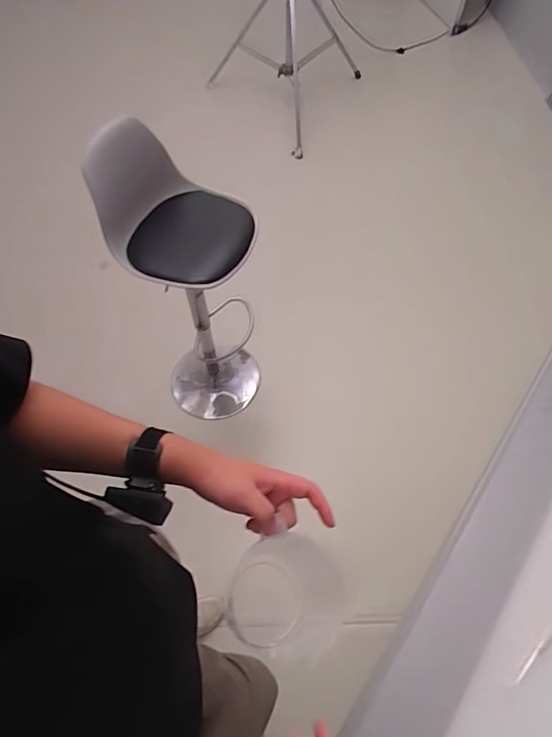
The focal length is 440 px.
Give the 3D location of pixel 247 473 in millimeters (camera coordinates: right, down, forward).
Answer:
(-30, 108, 452)

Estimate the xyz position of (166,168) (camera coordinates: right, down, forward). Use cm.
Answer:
(-29.7, -54.0, 118.5)

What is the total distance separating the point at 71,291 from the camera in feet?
5.037

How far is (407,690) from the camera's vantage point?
2.360ft

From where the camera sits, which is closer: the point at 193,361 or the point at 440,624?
the point at 440,624

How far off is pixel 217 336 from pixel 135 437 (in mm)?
1207

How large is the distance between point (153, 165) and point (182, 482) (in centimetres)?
100.5

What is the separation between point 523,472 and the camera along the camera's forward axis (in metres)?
0.873

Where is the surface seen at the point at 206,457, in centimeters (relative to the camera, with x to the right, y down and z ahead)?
(-7.4, 9.4, 46.2)

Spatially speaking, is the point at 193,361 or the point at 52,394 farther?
the point at 193,361

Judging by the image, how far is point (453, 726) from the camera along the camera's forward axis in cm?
67.3

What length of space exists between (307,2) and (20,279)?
6.674 ft

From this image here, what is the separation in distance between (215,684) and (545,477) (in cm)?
69.6

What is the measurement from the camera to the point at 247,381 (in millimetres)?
1791

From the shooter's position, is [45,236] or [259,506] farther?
[45,236]

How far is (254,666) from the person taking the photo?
0.838 metres

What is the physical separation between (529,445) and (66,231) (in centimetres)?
143.5

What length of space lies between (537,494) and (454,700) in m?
0.390

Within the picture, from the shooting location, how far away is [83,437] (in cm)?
48.5

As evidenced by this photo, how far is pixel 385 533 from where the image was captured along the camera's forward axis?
62.44 inches

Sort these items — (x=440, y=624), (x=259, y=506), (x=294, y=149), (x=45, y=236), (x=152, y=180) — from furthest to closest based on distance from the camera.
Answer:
(x=294, y=149), (x=45, y=236), (x=152, y=180), (x=440, y=624), (x=259, y=506)

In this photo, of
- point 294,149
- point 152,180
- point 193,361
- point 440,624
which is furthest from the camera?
point 294,149

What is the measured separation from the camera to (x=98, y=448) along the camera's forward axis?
0.487m
